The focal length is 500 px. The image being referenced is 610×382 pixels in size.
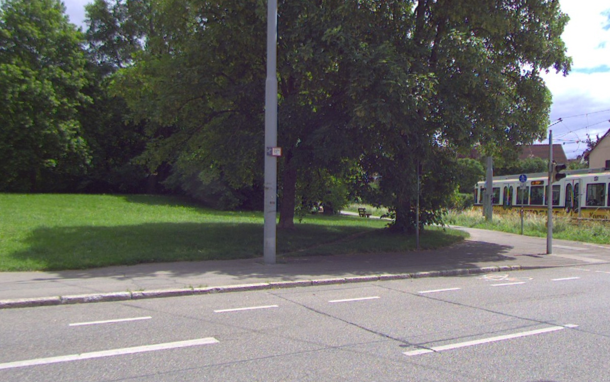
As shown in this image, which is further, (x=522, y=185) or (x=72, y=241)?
(x=522, y=185)

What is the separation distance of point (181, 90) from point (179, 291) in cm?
814

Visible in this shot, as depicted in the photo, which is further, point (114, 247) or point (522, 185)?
point (522, 185)

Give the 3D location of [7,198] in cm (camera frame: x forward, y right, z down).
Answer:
(2722, -1612, 37)

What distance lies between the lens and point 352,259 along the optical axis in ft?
41.4

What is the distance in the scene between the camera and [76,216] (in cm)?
2066

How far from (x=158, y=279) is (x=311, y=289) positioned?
9.11ft

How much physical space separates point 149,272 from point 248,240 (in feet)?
18.4

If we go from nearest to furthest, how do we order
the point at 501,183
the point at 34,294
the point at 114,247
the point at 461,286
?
the point at 34,294
the point at 461,286
the point at 114,247
the point at 501,183

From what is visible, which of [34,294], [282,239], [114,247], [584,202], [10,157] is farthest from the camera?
[10,157]

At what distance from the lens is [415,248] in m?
15.5

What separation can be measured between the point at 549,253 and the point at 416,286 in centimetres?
795

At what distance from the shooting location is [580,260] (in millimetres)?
14525

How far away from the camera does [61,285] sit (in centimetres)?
832

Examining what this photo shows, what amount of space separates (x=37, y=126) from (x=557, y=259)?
31.5m

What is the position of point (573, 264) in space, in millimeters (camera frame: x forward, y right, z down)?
(13530, 7258, 1912)

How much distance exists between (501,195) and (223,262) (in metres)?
30.2

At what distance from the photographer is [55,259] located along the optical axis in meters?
11.1

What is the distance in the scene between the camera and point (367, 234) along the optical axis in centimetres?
1797

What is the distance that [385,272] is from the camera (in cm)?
1096

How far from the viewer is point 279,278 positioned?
967 cm

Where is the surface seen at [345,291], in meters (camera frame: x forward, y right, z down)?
(8.90, 0.72, 1.71)

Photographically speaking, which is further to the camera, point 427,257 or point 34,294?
point 427,257
